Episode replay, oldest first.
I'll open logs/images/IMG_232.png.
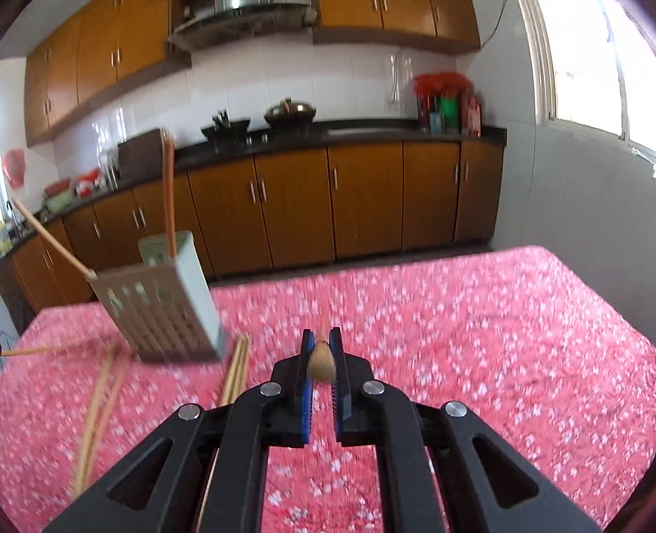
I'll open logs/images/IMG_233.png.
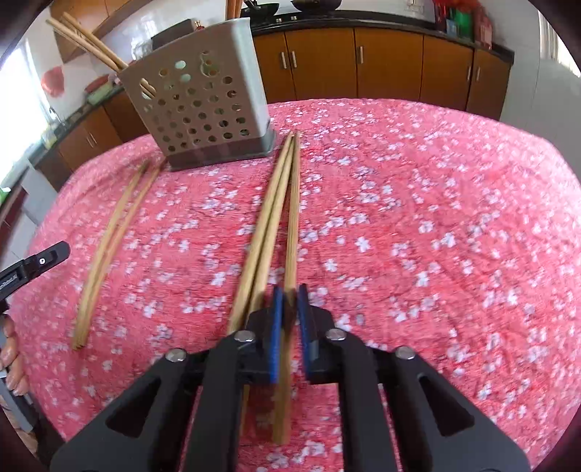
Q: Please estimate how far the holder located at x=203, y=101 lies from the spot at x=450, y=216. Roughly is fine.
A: 0.2 metres.
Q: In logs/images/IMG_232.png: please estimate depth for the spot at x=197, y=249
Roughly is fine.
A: 1.4 metres.
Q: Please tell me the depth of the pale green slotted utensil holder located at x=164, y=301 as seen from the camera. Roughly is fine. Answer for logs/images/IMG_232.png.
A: 0.2 metres.
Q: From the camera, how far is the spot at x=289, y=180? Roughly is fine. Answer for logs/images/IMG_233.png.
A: 0.2 metres.
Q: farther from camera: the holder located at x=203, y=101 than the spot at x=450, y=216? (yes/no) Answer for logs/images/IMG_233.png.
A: Yes.
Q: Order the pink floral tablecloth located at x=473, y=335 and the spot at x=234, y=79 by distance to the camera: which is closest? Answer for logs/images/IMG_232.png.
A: The pink floral tablecloth located at x=473, y=335.
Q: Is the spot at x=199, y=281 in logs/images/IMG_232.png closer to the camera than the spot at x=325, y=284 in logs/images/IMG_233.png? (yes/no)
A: No.
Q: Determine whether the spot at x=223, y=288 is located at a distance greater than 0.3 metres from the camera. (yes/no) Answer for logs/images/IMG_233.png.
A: No.
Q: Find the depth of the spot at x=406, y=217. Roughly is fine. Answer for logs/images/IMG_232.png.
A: 1.5 metres.
